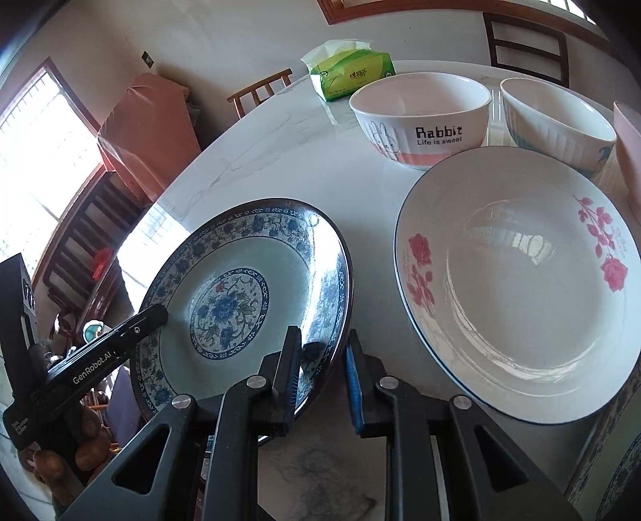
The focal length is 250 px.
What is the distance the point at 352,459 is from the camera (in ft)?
0.298

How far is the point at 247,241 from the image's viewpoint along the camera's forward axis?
0.609 feet

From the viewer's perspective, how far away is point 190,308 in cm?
18.0

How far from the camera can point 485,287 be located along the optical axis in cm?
11.0

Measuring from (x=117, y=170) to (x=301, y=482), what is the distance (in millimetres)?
2481

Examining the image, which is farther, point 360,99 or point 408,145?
point 360,99

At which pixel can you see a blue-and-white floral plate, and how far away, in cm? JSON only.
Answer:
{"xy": [240, 281], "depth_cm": 17.3}

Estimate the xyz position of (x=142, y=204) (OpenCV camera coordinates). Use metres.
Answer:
(-1.716, -0.655, 1.874)

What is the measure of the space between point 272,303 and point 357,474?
111 millimetres

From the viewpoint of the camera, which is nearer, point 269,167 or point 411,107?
point 411,107

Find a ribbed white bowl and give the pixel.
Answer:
(557, 120)

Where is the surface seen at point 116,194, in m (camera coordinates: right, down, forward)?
(-2.060, -0.781, 1.782)

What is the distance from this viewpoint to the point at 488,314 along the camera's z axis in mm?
103

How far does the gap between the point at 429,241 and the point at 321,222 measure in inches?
2.51

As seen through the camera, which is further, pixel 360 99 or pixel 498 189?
pixel 360 99

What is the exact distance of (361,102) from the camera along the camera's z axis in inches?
6.46

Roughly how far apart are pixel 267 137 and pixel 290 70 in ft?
3.635

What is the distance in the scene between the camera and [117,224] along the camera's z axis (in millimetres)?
1859

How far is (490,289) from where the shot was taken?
0.108 m

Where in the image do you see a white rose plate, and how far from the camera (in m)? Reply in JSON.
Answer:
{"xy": [517, 281], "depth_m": 0.103}
